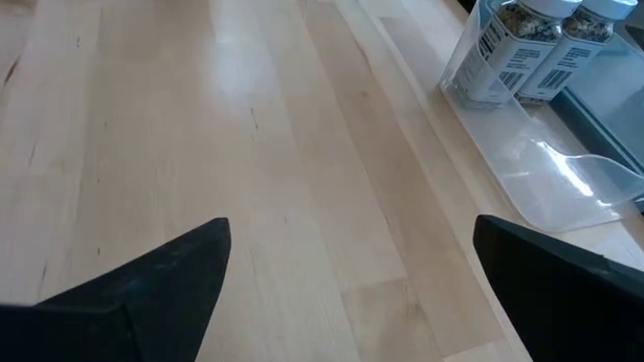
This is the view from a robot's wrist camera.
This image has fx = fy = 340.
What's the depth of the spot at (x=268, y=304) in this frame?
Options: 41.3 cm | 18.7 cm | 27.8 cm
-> 18.7 cm
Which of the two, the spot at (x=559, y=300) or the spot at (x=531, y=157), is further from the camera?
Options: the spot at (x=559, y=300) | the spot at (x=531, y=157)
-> the spot at (x=531, y=157)
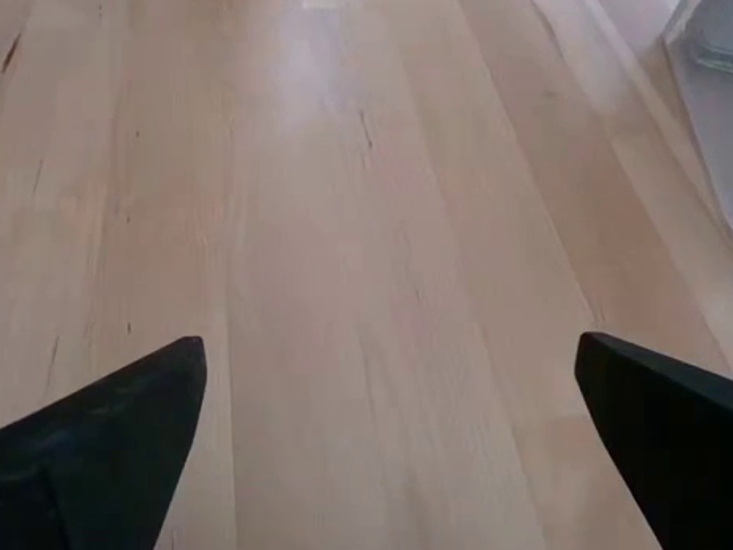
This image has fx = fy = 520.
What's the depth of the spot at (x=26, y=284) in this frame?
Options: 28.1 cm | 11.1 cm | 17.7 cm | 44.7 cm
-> 17.7 cm
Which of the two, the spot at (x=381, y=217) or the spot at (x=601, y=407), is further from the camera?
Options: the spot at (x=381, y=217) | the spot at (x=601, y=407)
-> the spot at (x=381, y=217)
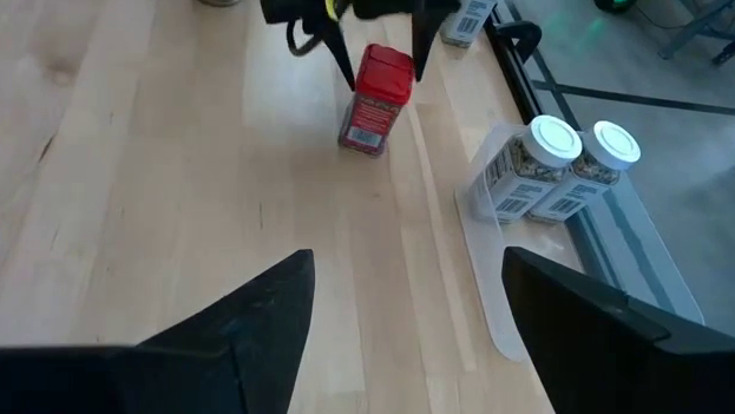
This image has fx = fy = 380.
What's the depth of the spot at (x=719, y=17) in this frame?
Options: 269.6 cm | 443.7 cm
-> 269.6 cm
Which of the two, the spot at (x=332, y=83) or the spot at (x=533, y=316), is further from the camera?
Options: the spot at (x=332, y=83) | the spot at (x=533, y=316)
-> the spot at (x=332, y=83)
